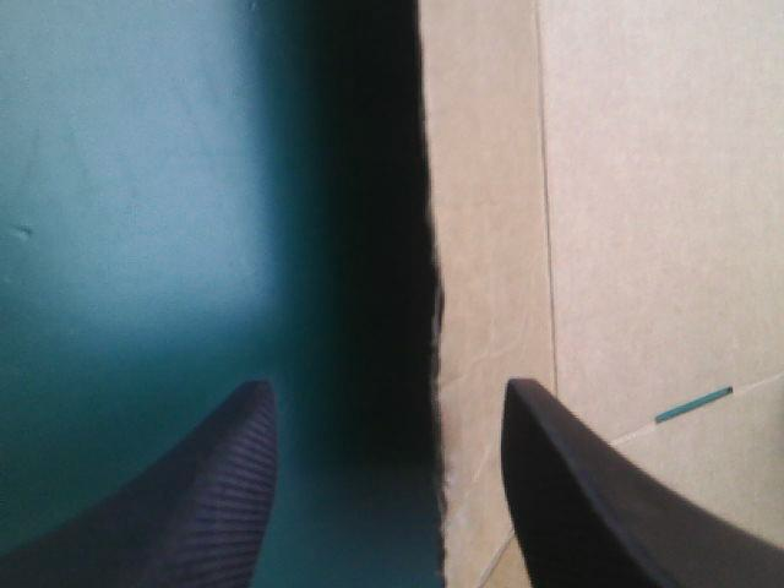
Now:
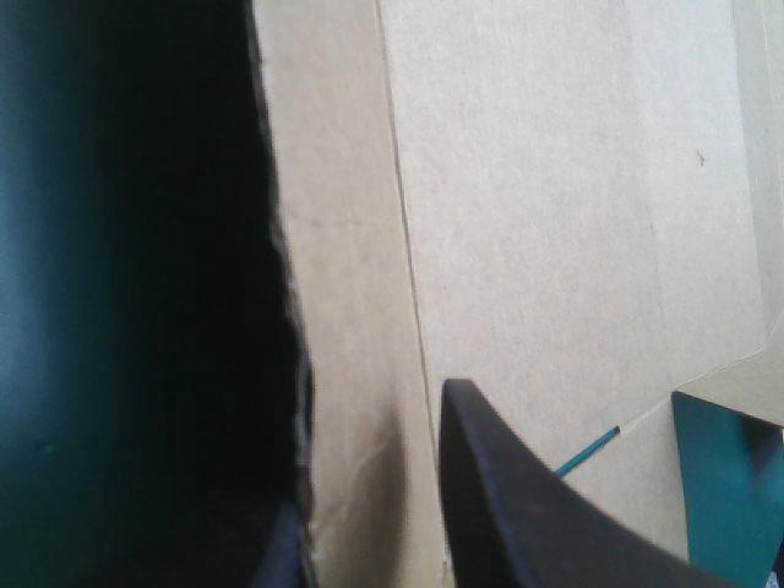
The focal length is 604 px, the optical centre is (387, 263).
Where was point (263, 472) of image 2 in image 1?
on the gripper
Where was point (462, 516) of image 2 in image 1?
on the gripper
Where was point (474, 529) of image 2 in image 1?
on the gripper
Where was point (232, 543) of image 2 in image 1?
on the gripper
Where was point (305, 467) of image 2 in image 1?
on the gripper
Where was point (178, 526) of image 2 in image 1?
on the gripper
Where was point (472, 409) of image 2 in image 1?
on the gripper
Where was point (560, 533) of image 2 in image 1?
on the gripper
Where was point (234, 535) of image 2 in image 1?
on the gripper
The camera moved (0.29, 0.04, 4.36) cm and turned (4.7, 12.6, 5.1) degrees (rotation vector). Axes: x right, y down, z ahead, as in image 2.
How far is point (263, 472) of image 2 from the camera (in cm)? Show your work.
Same point in image 1: it moves with the camera, so can't triangulate
Estimated depth: about 8.3 cm
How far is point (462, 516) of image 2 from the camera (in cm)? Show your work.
Same point in image 1: it moves with the camera, so can't triangulate
Estimated depth: about 9.4 cm
